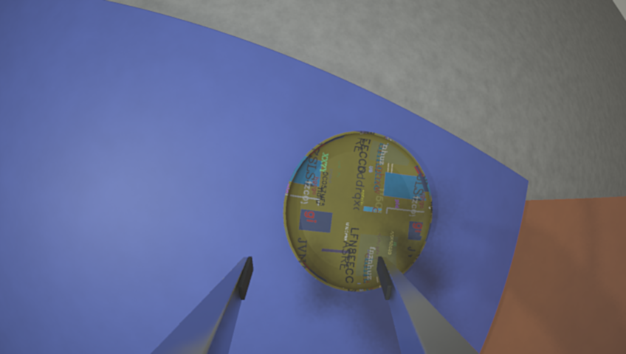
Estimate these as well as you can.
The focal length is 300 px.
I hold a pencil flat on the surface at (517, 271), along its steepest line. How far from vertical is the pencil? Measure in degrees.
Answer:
0°
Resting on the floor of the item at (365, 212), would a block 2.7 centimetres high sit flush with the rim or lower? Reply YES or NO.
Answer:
NO
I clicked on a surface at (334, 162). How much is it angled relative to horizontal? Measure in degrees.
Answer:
0°
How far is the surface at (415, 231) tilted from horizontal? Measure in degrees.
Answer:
26°
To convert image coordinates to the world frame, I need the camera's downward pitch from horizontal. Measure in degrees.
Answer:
76°
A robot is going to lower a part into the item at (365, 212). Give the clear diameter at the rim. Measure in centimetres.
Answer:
16.5 centimetres
